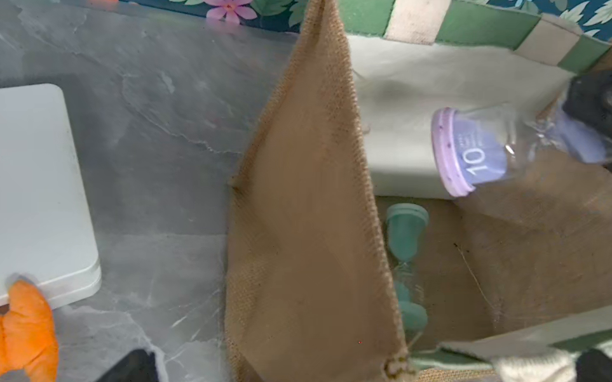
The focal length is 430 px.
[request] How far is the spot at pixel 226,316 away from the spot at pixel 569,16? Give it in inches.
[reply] ~22.3 in
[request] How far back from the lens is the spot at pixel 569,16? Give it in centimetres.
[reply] ~53.3 cm
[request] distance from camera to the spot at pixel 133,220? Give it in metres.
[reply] ~0.374 m
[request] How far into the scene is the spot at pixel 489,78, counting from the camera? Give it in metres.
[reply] ~0.311 m
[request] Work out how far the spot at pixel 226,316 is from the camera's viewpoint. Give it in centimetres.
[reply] ~36.0 cm
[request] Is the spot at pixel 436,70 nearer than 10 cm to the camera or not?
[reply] no
